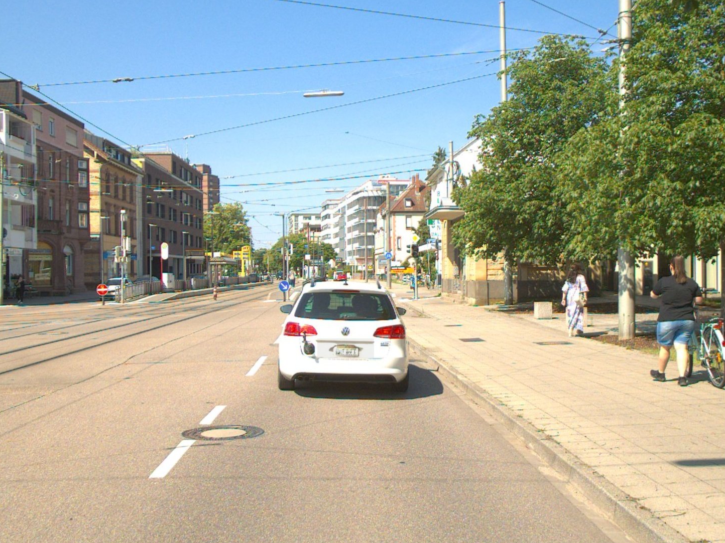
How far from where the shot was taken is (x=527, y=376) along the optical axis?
11488mm

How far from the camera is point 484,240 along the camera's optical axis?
94.5 feet

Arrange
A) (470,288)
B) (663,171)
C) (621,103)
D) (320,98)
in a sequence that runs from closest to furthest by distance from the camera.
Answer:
(663,171) < (621,103) < (320,98) < (470,288)

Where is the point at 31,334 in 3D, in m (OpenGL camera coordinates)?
(-9.56, -1.72, -23.37)

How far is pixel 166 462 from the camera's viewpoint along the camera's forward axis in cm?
685

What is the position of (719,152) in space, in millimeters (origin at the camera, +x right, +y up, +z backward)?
(6808, 2173, -15481)

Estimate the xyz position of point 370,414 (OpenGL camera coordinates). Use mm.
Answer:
(94, -1538, -9155)

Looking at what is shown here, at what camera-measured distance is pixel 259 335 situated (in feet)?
68.9

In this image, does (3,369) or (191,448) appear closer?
(191,448)

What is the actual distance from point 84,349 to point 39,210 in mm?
42751

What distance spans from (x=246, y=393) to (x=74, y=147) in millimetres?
64979

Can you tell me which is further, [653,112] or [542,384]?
[653,112]

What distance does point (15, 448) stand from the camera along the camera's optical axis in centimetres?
736

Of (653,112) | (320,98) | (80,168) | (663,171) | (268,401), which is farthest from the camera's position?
(80,168)

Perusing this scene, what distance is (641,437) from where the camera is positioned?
23.3 ft

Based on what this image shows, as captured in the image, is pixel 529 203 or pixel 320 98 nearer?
pixel 529 203

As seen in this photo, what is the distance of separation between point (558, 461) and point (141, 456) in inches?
137

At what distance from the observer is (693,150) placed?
51.8 feet

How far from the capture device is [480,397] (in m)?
10.3

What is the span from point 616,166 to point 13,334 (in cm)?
1700

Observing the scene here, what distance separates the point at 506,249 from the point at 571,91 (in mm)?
6063

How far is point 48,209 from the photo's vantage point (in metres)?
64.2

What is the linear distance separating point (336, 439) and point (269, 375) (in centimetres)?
523
